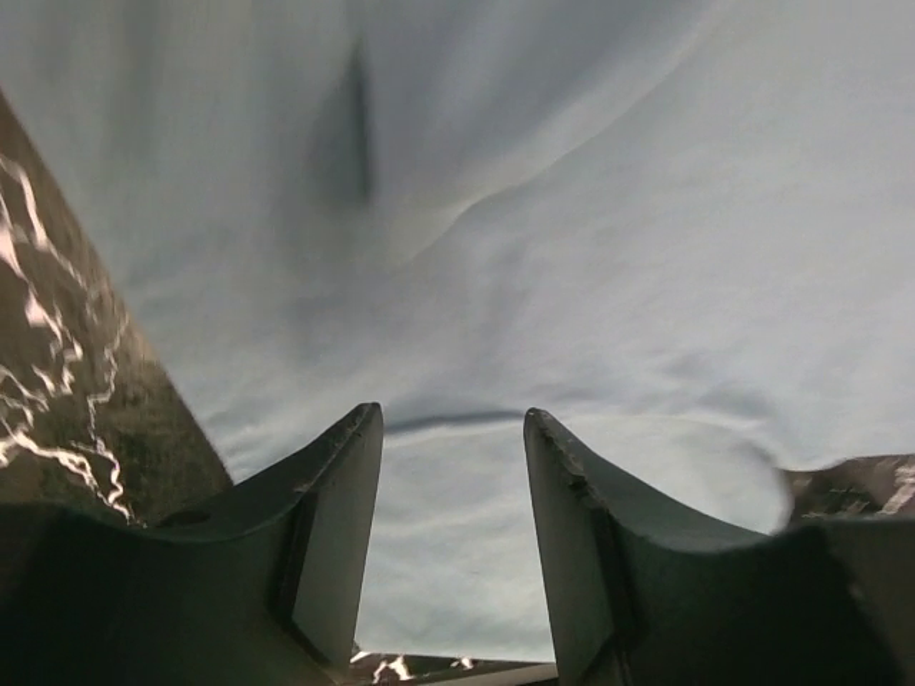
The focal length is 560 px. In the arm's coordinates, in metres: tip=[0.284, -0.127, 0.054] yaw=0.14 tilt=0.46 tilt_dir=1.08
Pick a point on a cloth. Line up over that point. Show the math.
Cloth: at (621, 215)
Where the gripper would land: (418, 347)
Offset right in the image ≈ 0.067 m
Offset up in the image ≈ 0.041 m
Image right, in the arm's axes = (cos(yaw), sin(yaw)) = (cos(0.14), sin(0.14)) = (0.990, 0.140)
Image up, in the arm's axes = (-sin(yaw), cos(yaw)) = (-0.140, 0.990)
Move = offset right · image right + offset up · image up = 0.067 · (0.990, 0.140) + 0.041 · (-0.140, 0.990) = (0.061, 0.050) m
New position = tip + move = (0.284, -0.127) + (0.061, 0.050) = (0.345, -0.077) m
Distance to move = √(0.061² + 0.050²) = 0.079 m
Lined up before moving (within 0.02 m)? 0.079 ≥ 0.02, so no
